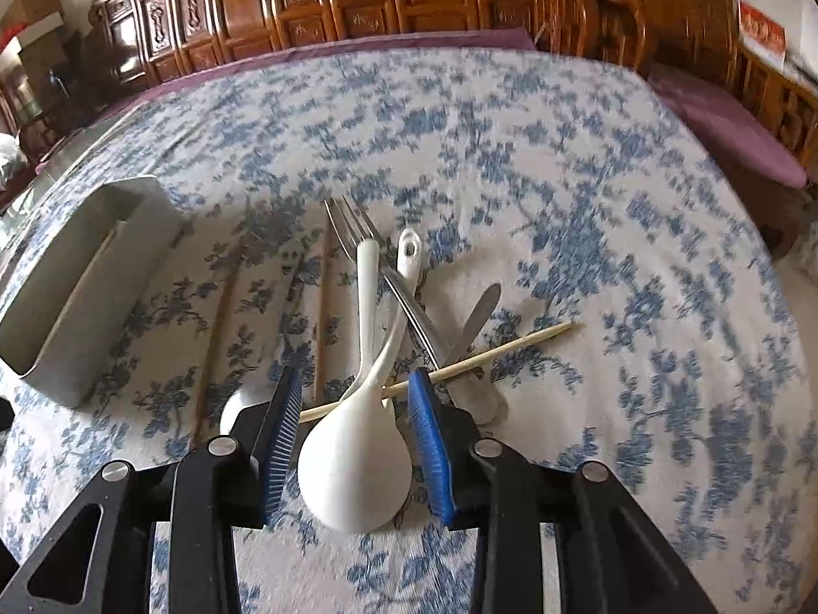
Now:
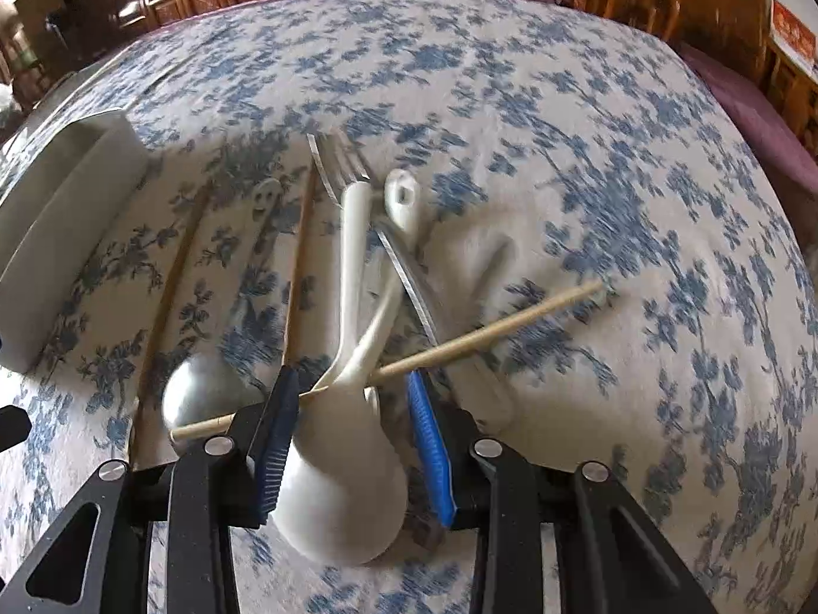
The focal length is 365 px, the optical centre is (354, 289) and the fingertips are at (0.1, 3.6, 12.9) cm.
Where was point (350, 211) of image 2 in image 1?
[362, 264]
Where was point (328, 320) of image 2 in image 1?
[350, 350]
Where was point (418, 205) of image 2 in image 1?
[419, 257]
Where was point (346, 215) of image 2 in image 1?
[359, 267]
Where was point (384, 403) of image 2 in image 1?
[399, 410]
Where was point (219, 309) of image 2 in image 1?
[261, 347]
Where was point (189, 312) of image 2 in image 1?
[235, 351]
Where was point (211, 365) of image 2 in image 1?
[260, 391]
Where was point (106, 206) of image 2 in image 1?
[145, 262]
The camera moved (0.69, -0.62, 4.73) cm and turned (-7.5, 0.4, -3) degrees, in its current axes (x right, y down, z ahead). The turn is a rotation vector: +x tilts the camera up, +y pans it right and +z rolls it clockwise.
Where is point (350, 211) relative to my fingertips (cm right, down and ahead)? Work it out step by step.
In image 1: (362, 264)
Lens distortion: small
Corrected for the turn = (362, 264) rotated by (7.5, -0.4, 3) degrees = (362, 216)
Parallax in x = 362 - 350 = 12 px
Pixels from centre = 362 - 354 = 8 px
Depth = (focal length * move right - pixels from centre * move ahead) / parallax = (365 * 0.69 - 8 * 4.73) / 12 = (251.85 - 37.84) / 12 = 214.01 / 12 = 17.8 cm
Right of the camera = (x - centre x) * depth / focal length = (350 - 354) * 17.8 / 365 = -0.2 cm
Down from the camera = (y - centre y) * depth / focal length = (211 - 289) * 17.8 / 365 = -3.8 cm
From the fingertips = (right, down, depth) - fingertips = (-0.2, -3.8, 17.8) - (0.1, 3.6, 12.9) = (-0.3, -7.4, 4.9) cm
Between the fingers? no
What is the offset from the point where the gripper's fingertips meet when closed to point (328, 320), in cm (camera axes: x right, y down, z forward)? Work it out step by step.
In image 1: (350, 350)
Lens distortion: small
Corrected for the turn = (350, 350) rotated by (7.5, -0.4, 3) degrees = (346, 301)
Parallax in y = 301 - 320 = -19 px
Pixels from centre = 301 - 289 = 12 px
Depth = (focal length * move down - pixels from centre * move ahead) / parallax = (365 * (-0.62) - 12 * 4.73) / (-19) = (-226.3 - 56.76) / (-19) = -283.06 / (-19) = 14.9 cm
Right of the camera = (x - centre x) * depth / focal length = (328 - 354) * 14.9 / 365 = -1.1 cm
Down from the camera = (y - centre y) * depth / focal length = (320 - 289) * 14.9 / 365 = 1.3 cm
From the fingertips = (right, down, depth) - fingertips = (-1.1, 1.3, 14.9) - (0.1, 3.6, 12.9) = (-1.2, -2.3, 2.0) cm
Between the fingers? no
